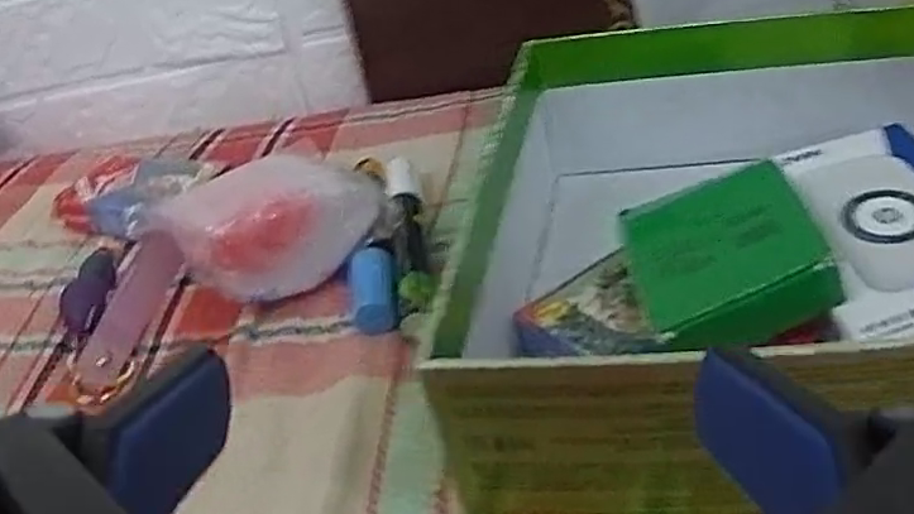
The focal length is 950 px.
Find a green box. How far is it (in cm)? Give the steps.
Position in the image: (735, 263)
Opposite edges: (641, 295), (819, 229)
Size in pixels = sqrt((819 - 641)**2 + (295 - 229)**2) = 190 px
Physical size ~ 5.8 cm
Depth = focal length * physical size / size in pixels = 950 * 5.8 / 190 = 29.0 cm
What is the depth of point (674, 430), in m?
0.23
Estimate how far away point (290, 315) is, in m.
0.38
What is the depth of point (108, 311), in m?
0.38
